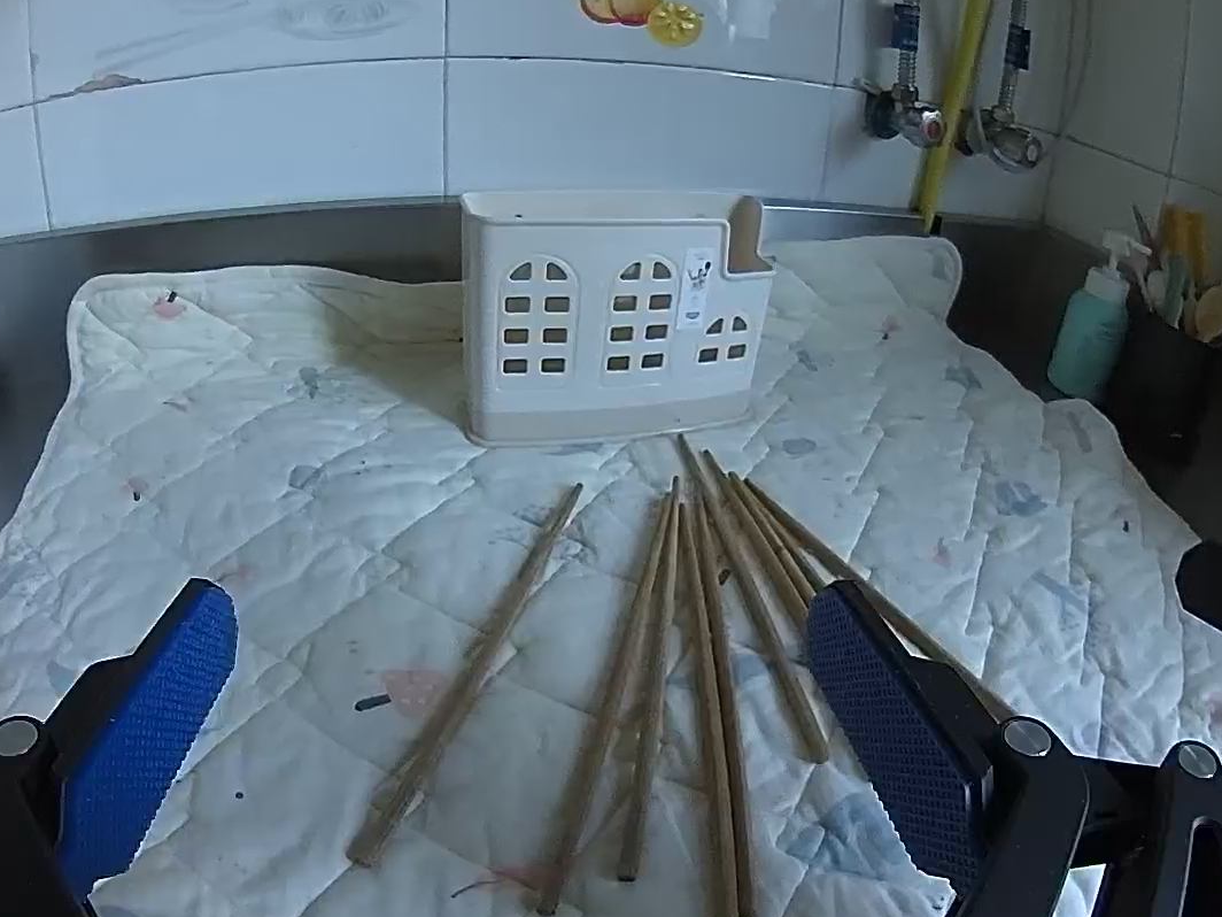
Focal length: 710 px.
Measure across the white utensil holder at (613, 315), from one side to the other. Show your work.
Physical size ~ 15.5 cm
Edge pixels: (616, 191), (621, 437)
Size in pixels = sqrt((621 - 616)**2 + (437 - 191)**2) = 246 px
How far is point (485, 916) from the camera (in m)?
0.184
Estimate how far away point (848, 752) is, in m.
0.238
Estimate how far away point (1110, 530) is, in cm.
34.3
